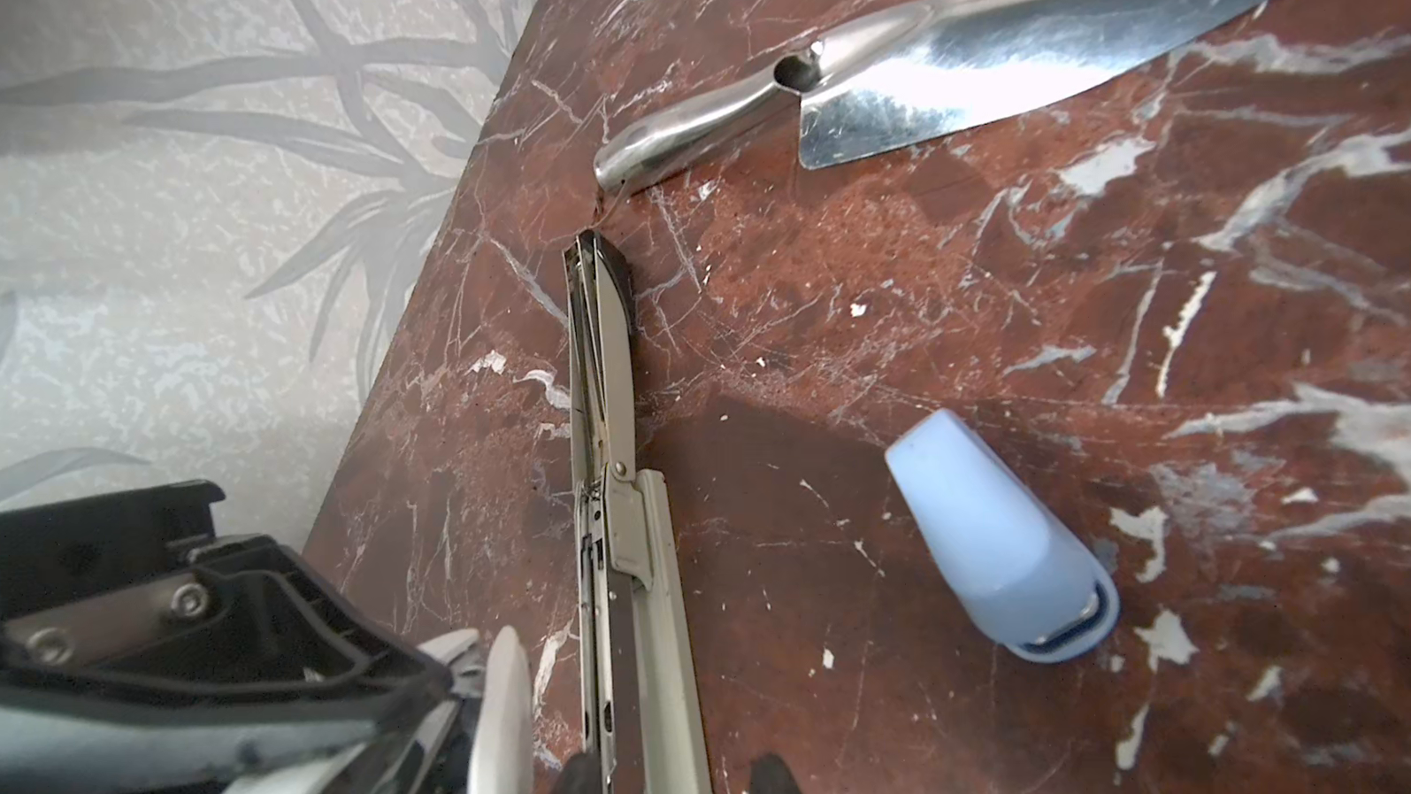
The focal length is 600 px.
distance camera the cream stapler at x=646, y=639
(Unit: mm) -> approximately 226 millimetres
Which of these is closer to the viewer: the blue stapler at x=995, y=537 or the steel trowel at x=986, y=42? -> the blue stapler
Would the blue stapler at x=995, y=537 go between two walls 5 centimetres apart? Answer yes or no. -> yes
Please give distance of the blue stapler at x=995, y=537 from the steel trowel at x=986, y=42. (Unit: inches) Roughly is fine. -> approximately 6 inches
